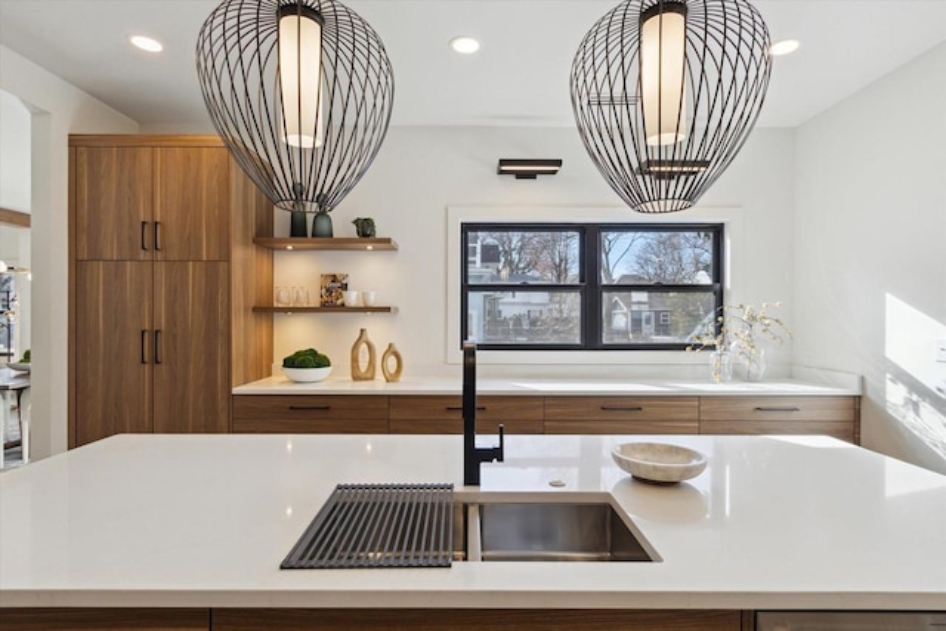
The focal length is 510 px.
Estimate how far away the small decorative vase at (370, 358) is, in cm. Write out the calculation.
Edge pixels: (363, 328), (363, 381)
True size ≈ 33.6 cm
Size in the image = 381 - 328 = 53 px
Depth = focal length * true size / size in the image = 510 * 33.6 / 53 = 323.3 cm
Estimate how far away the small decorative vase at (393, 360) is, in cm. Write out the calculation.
Edge pixels: (391, 342), (391, 382)
True size ≈ 25.0 cm
Size in the image = 382 - 342 = 40 px
Depth = focal length * true size / size in the image = 510 * 25.0 / 40 = 318.8 cm
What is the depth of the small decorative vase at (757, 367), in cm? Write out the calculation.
Edge pixels: (757, 349), (756, 381)
True size ≈ 20.6 cm
Size in the image = sqrt((757 - 756)^2 + (381 - 349)^2) = 32 px
Depth = focal length * true size / size in the image = 510 * 20.6 / 32 = 328.3 cm
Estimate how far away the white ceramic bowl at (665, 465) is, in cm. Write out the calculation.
Edge pixels: (610, 454), (707, 464)
True size ≈ 26.1 cm
Size in the image = sqrt((707 - 610)^2 + (464 - 454)^2) = 98 px
Depth = focal length * true size / size in the image = 510 * 26.1 / 98 = 135.8 cm
